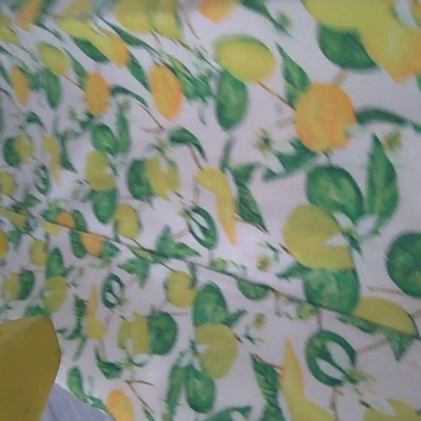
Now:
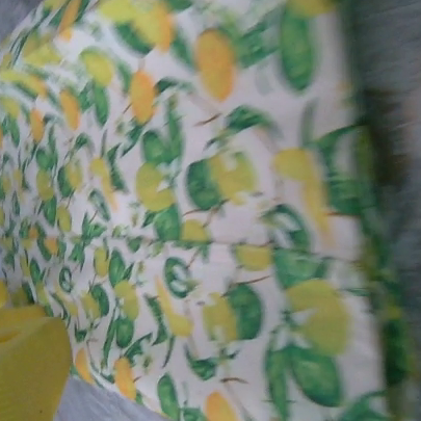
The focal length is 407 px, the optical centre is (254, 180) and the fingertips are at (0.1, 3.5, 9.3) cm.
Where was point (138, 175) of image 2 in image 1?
[293, 215]
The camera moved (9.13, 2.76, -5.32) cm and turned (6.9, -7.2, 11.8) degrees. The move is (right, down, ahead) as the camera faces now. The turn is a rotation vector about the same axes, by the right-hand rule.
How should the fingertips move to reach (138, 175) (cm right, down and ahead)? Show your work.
In image 1: (293, 215)
Lens distortion: small
Corrected for the turn = (293, 215) rotated by (-6.9, 7.2, -11.8) degrees = (358, 252)
Shift in x = 358 − 138 = 220 px
Pixels from centre = 358 − 254 = 104 px
Depth = (focal length × move right − pixels from centre × move ahead) ÷ shift = (407 × 9.13 − 104 × (-5.32)) ÷ 220 = (3715.91 − (-553.28)) ÷ 220 = 4269.19 ÷ 220 = 19.4 cm
Right of the camera = (x − centre x) × depth ÷ focal length = (138 − 254) × 19.4 ÷ 407 = -5.5 cm
Down from the camera = (y − centre y) × depth ÷ focal length = (175 − 180) × 19.4 ÷ 407 = -0.2 cm
From the fingertips = (right, down, depth) − fingertips = (-5.5, -0.2, 19.4) − (0.1, 3.5, 9.3) = (-5.6, -3.7, 10.1) cm
Would the fingertips close on that exact spot? no
